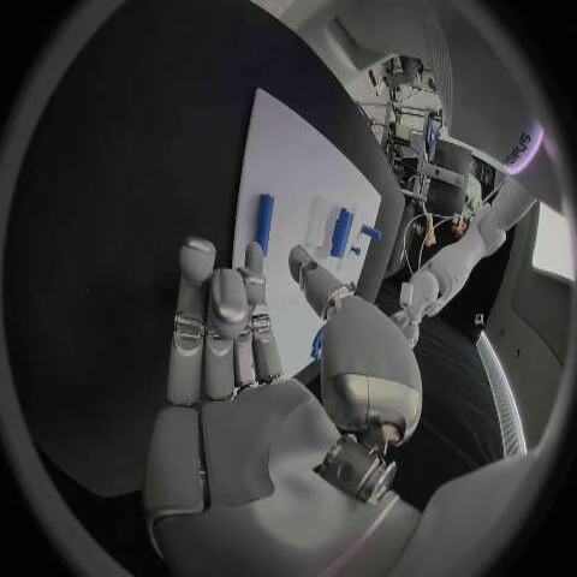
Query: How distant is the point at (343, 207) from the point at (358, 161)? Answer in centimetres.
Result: 8.6 centimetres
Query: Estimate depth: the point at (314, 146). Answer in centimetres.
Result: 16.7 centimetres
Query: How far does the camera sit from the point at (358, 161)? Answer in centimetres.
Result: 24.1 centimetres
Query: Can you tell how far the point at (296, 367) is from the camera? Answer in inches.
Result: 14.1 inches
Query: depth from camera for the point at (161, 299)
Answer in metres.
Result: 0.126 metres
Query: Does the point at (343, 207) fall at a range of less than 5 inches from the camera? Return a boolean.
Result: false
